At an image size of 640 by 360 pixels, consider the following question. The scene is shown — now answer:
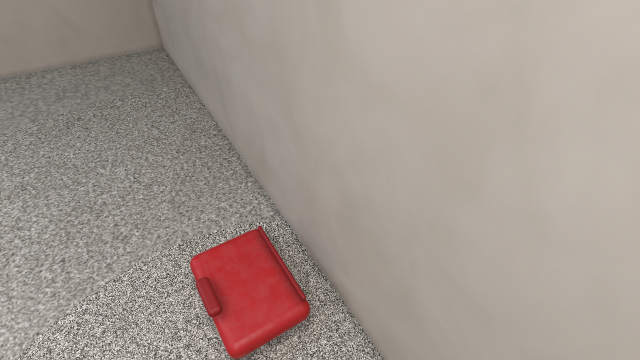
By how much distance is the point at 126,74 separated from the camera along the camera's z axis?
9.470 feet

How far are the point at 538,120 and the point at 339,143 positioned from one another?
64.1 cm

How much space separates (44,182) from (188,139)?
831mm

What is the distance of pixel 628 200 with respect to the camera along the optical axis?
50.2cm

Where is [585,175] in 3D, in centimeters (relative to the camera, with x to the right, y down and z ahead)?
(40.6, -0.7, 53.9)

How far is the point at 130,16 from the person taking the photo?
2.948 meters

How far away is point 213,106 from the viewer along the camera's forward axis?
7.968ft

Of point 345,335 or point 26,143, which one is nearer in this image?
point 345,335

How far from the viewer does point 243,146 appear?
7.022ft

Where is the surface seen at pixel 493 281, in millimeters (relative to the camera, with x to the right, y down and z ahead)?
(385, 225, 780)

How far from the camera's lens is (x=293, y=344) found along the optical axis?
148.3 centimetres

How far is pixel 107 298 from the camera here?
1574 millimetres

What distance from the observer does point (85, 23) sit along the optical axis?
2.809 m

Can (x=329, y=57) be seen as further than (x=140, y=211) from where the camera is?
No

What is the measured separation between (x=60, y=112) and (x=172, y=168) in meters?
1.061

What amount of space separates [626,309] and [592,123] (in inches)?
12.05

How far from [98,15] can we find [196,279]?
2.482 m

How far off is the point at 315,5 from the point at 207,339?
1.338 m

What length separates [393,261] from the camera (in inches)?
43.97

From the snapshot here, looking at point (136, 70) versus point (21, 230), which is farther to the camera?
point (136, 70)

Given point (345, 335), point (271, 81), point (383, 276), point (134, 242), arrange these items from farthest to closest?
1. point (134, 242)
2. point (345, 335)
3. point (271, 81)
4. point (383, 276)

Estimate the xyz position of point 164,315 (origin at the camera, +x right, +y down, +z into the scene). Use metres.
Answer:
(-0.678, 0.591, 1.536)

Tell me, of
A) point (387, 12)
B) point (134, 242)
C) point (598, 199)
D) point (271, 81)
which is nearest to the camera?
point (598, 199)
